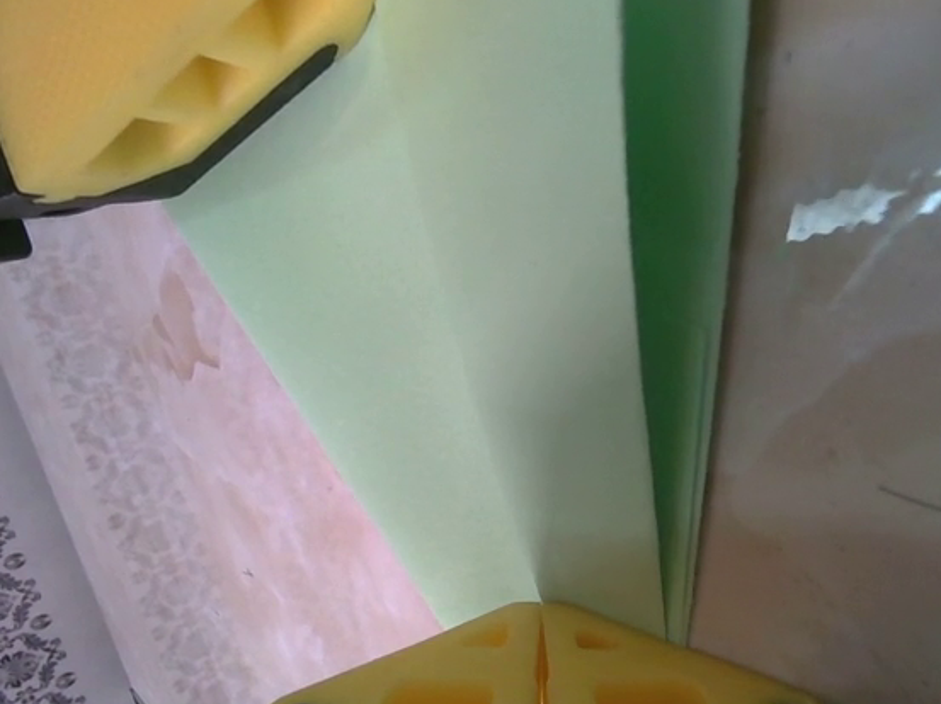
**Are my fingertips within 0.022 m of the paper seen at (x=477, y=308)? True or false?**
false

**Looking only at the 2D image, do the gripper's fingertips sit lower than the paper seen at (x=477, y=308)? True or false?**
true

